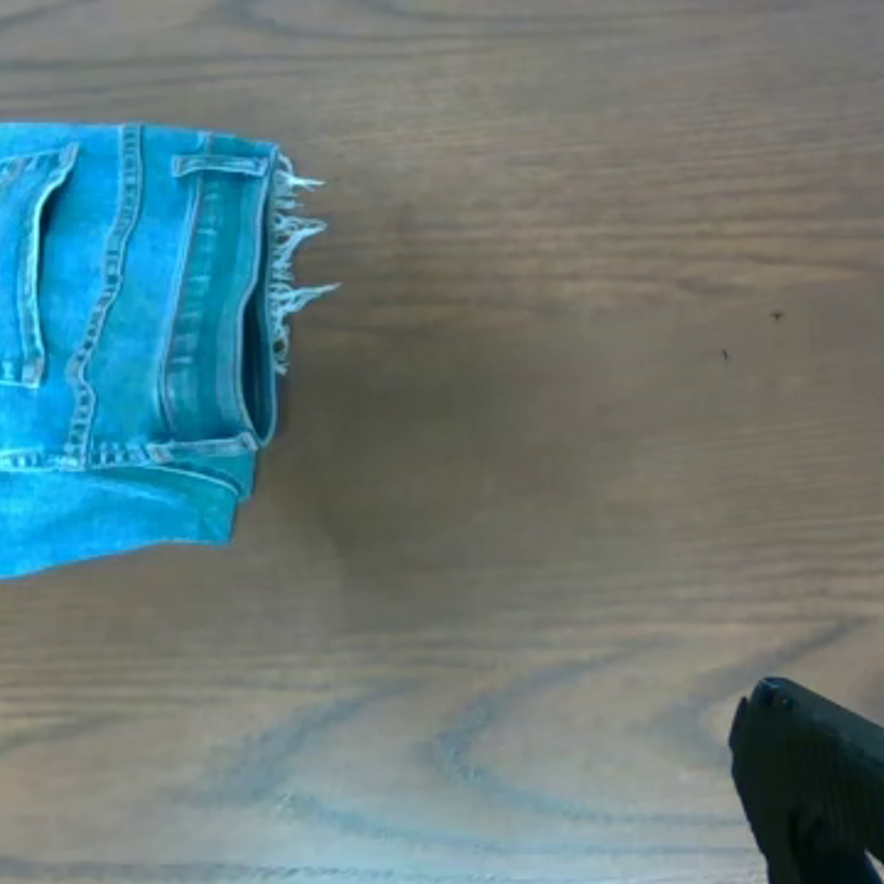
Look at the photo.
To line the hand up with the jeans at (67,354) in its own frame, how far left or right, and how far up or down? You'd move 14.3 centimeters left and 6.2 centimeters down.
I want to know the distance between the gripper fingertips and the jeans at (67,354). Close to 33.8 centimeters.
